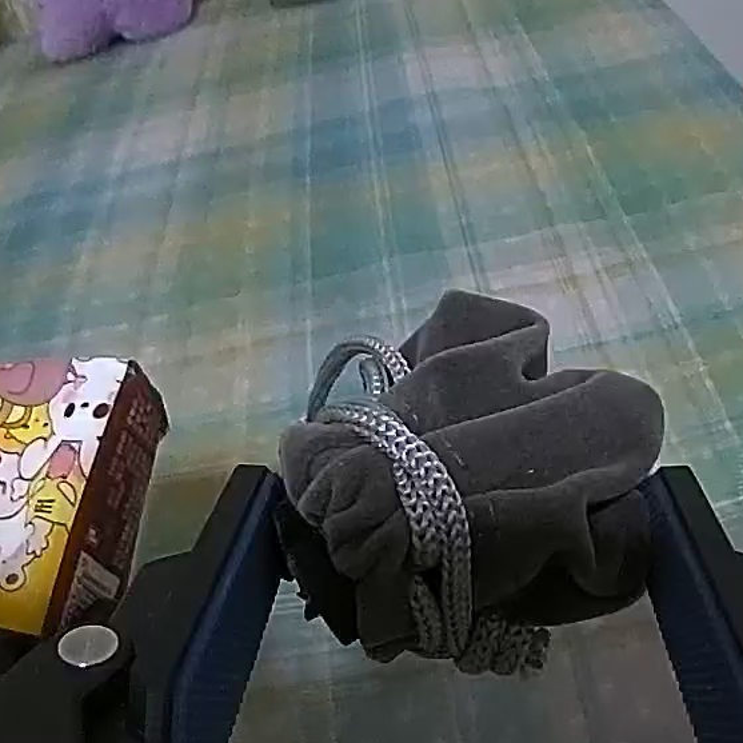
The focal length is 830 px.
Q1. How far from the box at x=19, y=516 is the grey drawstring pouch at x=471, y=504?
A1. 82 mm

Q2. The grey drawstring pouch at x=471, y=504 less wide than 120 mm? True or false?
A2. true

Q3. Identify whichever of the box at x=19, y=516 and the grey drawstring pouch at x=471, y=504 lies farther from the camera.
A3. the box

